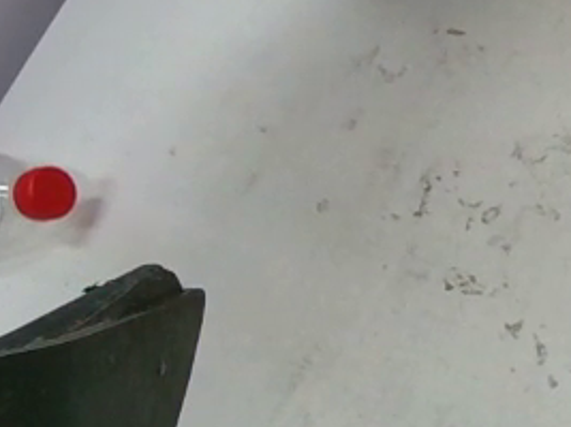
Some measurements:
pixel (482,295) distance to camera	38.2 centimeters
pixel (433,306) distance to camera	39.7 centimeters
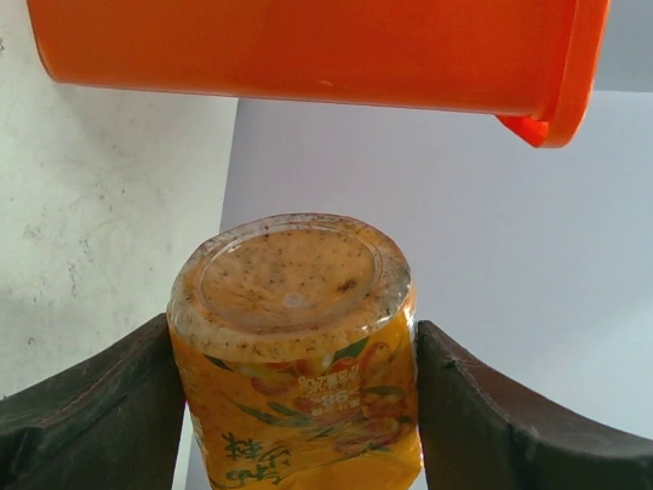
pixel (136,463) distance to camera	9.8 centimeters
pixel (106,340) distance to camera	49.6 centimeters
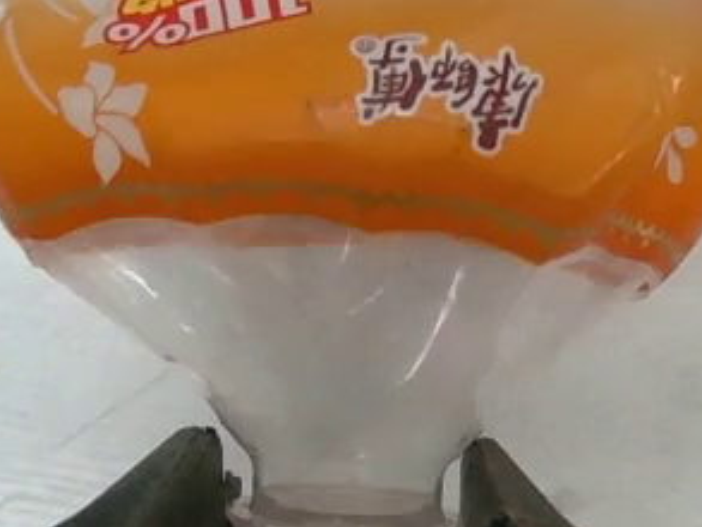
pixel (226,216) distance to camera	12.1 centimeters
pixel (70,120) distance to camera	12.0 centimeters
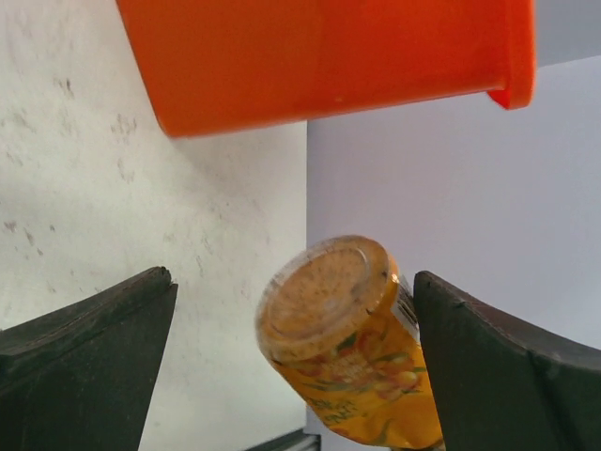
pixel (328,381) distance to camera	14.3 centimeters
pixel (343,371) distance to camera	13.8 centimeters
